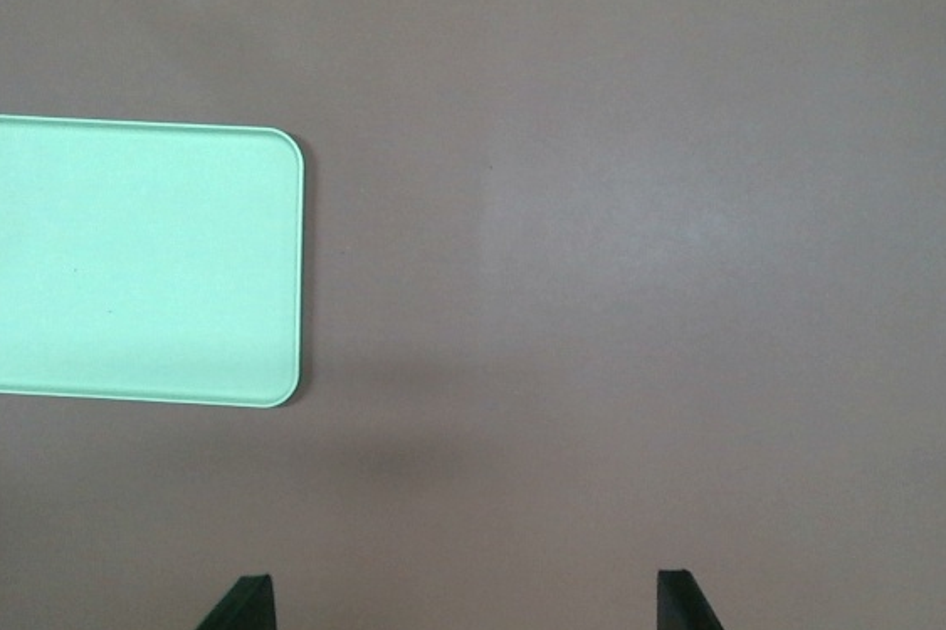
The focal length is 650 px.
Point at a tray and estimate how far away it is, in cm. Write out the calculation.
Location: (133, 246)
Edges: (126, 398), (139, 123)
Apparent size = sqrt((139 - 126)**2 + (398 - 123)**2) = 275 px
Real size ~ 26.8 cm
Depth = focal length * real size / apparent size = 650 * 26.8 / 275 = 63.3 cm
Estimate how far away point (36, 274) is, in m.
0.630
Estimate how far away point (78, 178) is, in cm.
62.0
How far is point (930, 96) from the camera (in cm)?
59.6
